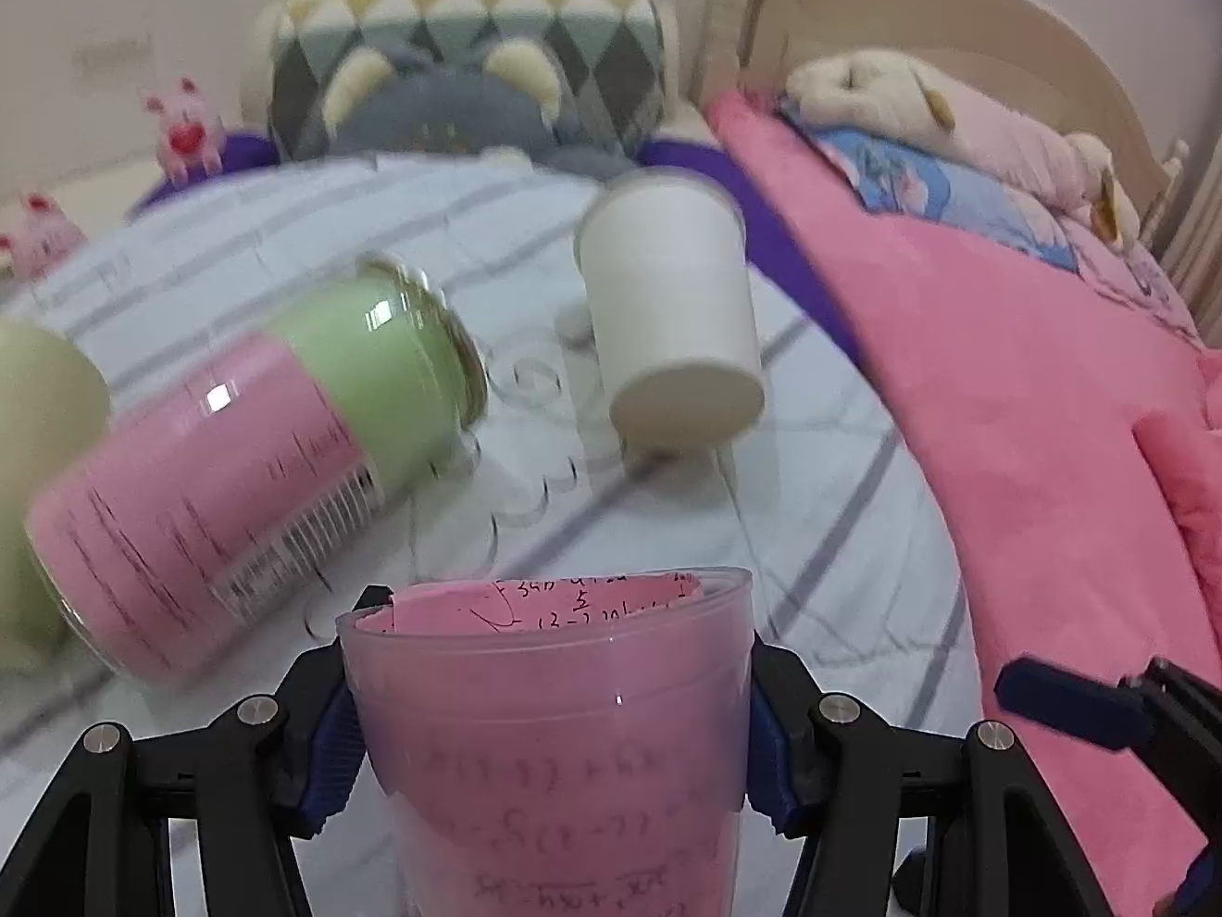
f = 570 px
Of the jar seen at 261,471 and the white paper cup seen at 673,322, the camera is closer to the jar.
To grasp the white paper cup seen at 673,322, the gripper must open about 5.6 cm.
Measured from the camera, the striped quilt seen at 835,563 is 17.0 cm away.
